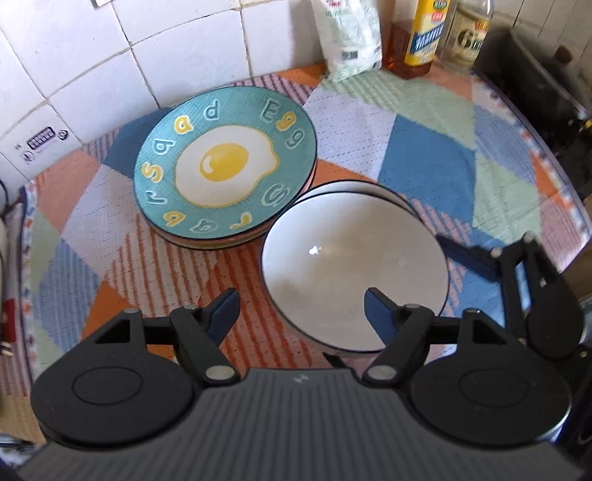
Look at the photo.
(1) At what distance from the camera does pixel column 356, row 141 appear in millimetres?
Solution: 324 mm.
(2) Find any cloth and give the pixel. Don't guess: give "n/a" if it isn't shown.
Solution: column 426, row 163
(3) Let me know the depth of pixel column 452, row 299. Measure in millimetres.
Solution: 245 mm.
(4) depth from camera for the teal fried-egg plate
Measure in millimetres. Don't guess: give "n/a" if it isn't shown.
Solution: 285 mm.
